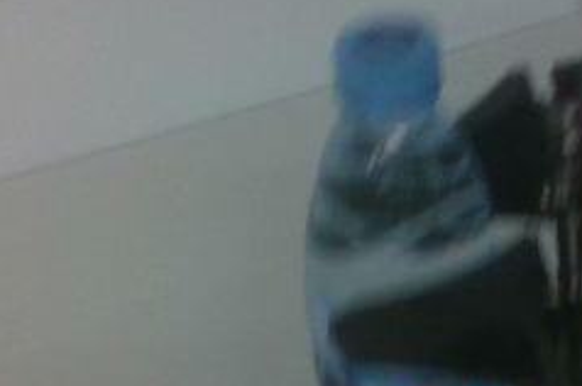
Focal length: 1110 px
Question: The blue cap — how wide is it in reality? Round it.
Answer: Probably around 3 cm.

